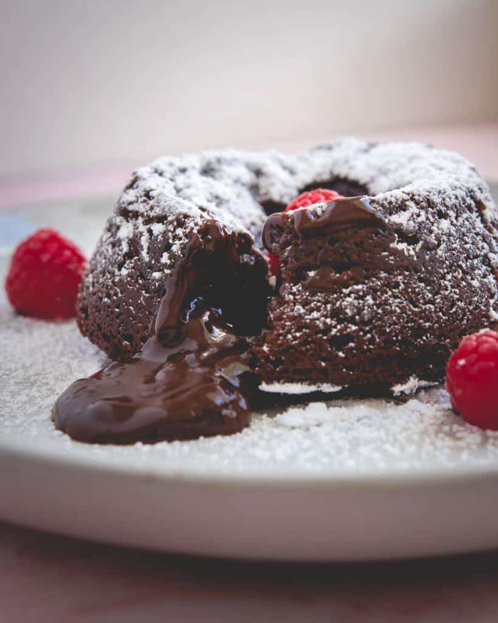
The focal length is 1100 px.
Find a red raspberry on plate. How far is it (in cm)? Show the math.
Pixel: (45, 276)
Endpoints: (38, 317), (53, 229)
Size in the image = √((53 - 38)² + (317 - 229)²) = 89 px
Real size ≈ 2.1 cm
Distance = focal length × real size / size in the image = 1100 × 2.1 / 89 = 26.0 cm
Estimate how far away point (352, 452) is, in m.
0.17
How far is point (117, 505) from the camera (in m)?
0.15
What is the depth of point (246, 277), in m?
0.21
